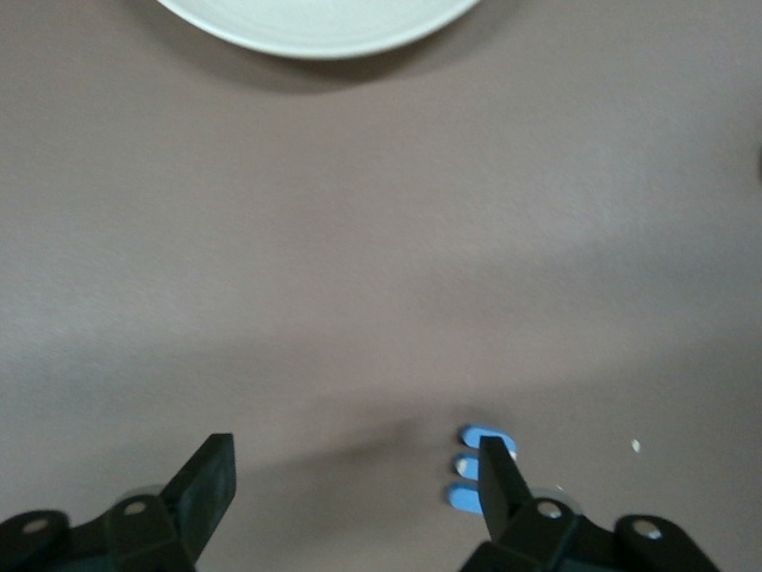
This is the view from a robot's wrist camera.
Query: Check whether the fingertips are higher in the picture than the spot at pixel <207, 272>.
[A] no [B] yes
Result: A
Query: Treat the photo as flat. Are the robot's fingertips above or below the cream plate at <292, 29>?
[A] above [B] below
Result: B
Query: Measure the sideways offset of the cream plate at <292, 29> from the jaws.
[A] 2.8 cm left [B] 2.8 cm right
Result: A
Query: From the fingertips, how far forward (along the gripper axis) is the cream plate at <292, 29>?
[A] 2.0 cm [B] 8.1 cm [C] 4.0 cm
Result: C
